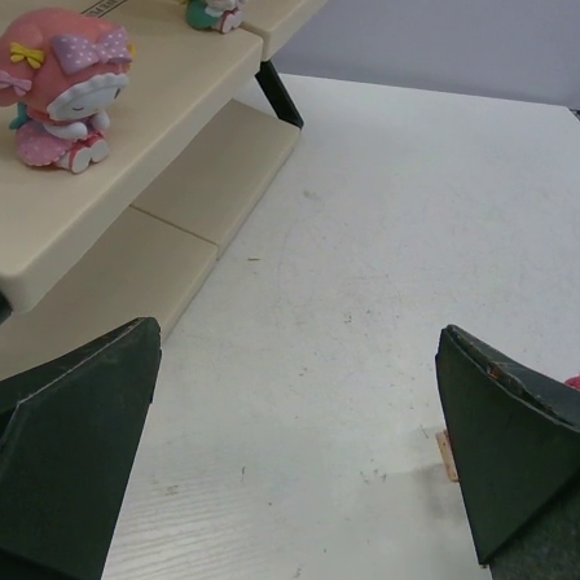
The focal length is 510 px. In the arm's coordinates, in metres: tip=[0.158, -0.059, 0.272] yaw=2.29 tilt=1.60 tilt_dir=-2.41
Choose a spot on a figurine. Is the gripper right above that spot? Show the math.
Figurine: at (58, 62)
Where the gripper would land: (195, 544)
Gap right in the image ≈ -0.091 m
Gap up in the image ≈ 0.080 m
Image right, in the arm's axes = (cos(yaw), sin(yaw)) = (cos(2.29), sin(2.29)) = (-0.659, 0.752)
Image up, in the arm's axes = (-sin(yaw), cos(yaw)) = (-0.752, -0.659)
Move = gap right × image right + gap up × image up = -0.091 × (-0.659, 0.752) + 0.080 × (-0.752, -0.659) = (0.000, -0.121) m
Target = tip + move = (0.158, -0.059) + (0.000, -0.121) = (0.158, -0.180) m
Distance to move = √(0.000² + (-0.121)²) = 0.121 m
Lined up (within 0.02 m)? 0.121 ≥ 0.02, so no
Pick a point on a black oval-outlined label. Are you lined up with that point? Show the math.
Black oval-outlined label: at (110, 3)
Where the gripper would land: (195, 544)
Gap right in the image ≈ -0.116 m
Gap up in the image ≈ 0.236 m
Image right, in the arm's axes = (cos(yaw), sin(yaw)) = (cos(2.29), sin(2.29)) = (-0.659, 0.752)
Image up, in the arm's axes = (-sin(yaw), cos(yaw)) = (-0.752, -0.659)
Move = gap right × image right + gap up × image up = -0.116 × (-0.659, 0.752) + 0.236 × (-0.752, -0.659) = (-0.101, -0.243) m
Target = tip + move = (0.158, -0.059) + (-0.101, -0.243) = (0.057, -0.302) m
Distance to move = √((-0.101)² + (-0.243)²) = 0.263 m
Lined up (within 0.02 m)? 0.263 ≥ 0.02, so no
